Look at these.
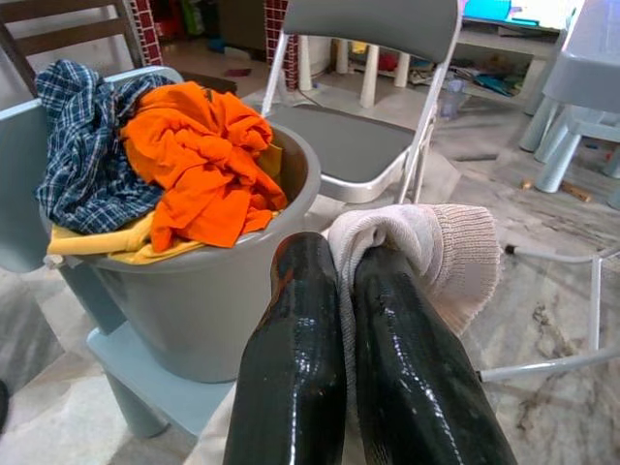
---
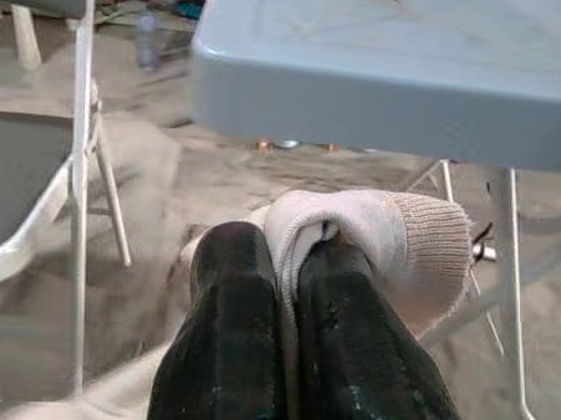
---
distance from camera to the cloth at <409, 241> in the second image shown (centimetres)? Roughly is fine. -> 10 cm
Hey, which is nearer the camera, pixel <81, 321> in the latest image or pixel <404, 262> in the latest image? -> pixel <404, 262> in the latest image
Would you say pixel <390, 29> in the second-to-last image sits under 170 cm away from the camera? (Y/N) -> Y
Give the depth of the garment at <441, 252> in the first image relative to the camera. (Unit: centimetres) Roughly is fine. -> 9 cm
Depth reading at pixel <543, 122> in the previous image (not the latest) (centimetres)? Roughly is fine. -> 157 cm
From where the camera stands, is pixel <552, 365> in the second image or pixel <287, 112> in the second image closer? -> pixel <287, 112> in the second image
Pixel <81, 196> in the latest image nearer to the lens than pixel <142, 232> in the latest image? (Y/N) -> Y
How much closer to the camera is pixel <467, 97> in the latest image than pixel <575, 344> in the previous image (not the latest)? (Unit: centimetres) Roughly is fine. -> 70 cm
